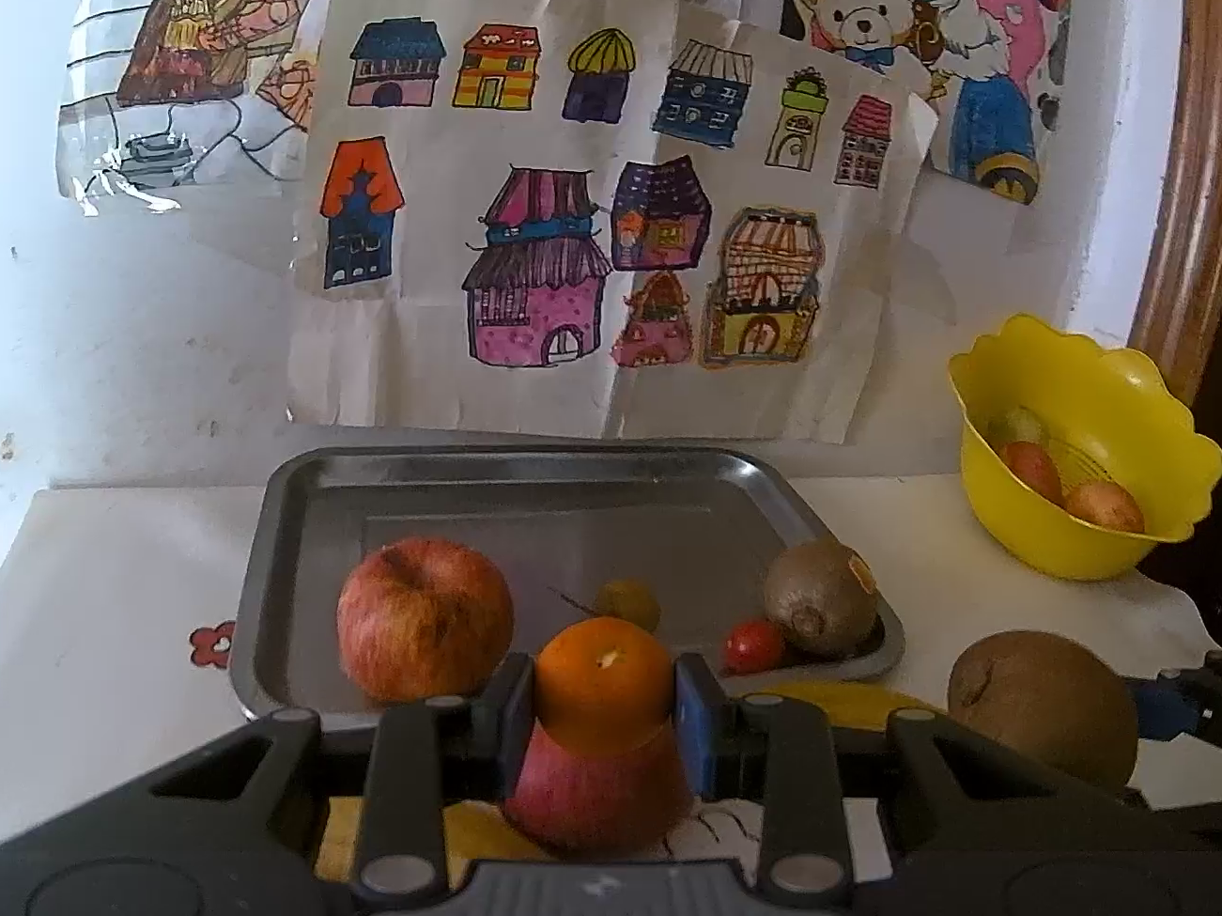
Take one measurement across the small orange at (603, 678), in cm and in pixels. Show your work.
Real size ≈ 3.0 cm
Endpoints: (603, 616), (603, 755)
Size in pixels = 755 - 616 = 139 px
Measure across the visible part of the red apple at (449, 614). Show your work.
Real size ≈ 6.5 cm
Endpoints: (337, 627), (512, 608)
Size in pixels = sqrt((512 - 337)^2 + (627 - 608)^2) = 176 px
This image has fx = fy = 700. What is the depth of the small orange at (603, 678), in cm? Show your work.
Depth = focal length * real size / size in pixels = 700 * 3.0 / 139 = 15.1 cm
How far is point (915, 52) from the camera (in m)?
0.352
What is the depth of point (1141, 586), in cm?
40.7
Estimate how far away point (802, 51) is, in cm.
33.5
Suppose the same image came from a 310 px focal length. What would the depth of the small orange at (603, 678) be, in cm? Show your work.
Depth = focal length * real size / size in pixels = 310 * 3.0 / 139 = 6.7 cm
